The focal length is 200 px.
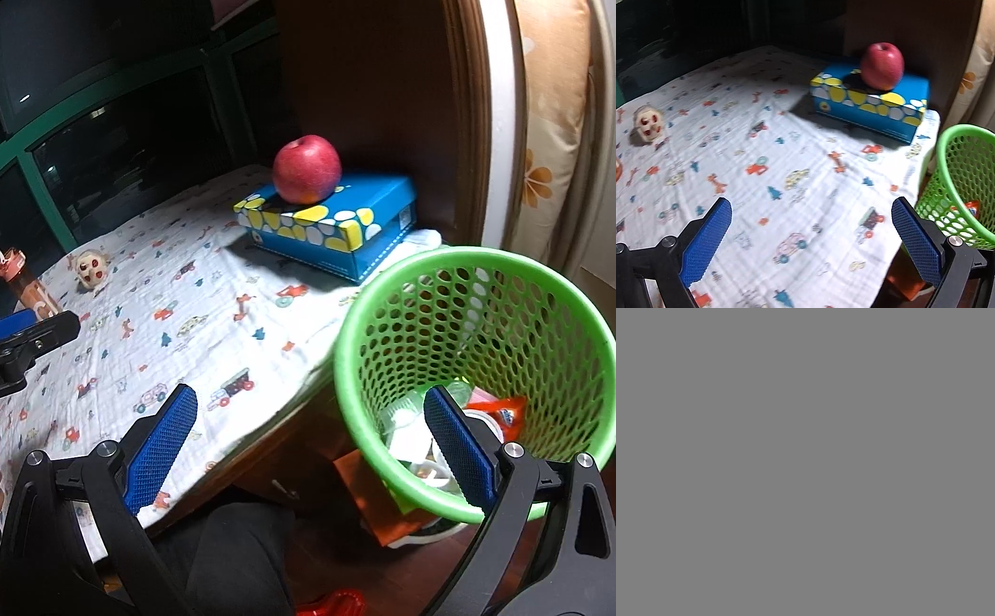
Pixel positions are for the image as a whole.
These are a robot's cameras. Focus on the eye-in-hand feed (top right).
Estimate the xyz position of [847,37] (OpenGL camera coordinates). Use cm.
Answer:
(10.5, 29.1, -44.5)

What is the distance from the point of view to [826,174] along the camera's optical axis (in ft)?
1.091

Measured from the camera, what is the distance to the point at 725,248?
0.825 ft

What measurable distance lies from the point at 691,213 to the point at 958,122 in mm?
922

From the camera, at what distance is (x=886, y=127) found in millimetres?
365

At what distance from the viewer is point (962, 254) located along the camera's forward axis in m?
0.056

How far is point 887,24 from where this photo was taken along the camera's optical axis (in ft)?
1.185

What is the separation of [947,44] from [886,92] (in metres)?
0.190

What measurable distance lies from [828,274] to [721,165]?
0.258m

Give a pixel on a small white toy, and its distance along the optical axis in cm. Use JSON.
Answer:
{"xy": [648, 123], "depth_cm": 36.6}

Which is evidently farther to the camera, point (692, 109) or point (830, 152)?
point (692, 109)

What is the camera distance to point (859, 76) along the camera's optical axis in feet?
1.258

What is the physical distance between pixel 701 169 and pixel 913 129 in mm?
397

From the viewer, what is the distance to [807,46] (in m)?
0.691

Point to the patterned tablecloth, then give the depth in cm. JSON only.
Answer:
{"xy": [750, 182], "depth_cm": 32.8}

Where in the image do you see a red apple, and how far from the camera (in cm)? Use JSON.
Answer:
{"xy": [881, 66], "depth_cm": 29.9}

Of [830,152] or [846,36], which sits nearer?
[830,152]

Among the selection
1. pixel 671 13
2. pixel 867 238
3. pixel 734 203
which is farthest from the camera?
pixel 671 13

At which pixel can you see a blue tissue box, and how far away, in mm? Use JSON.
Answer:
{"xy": [873, 106], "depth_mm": 339}

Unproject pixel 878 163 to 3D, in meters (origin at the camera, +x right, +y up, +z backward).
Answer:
(0.125, -0.017, -0.336)

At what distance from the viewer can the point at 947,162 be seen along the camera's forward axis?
374 mm
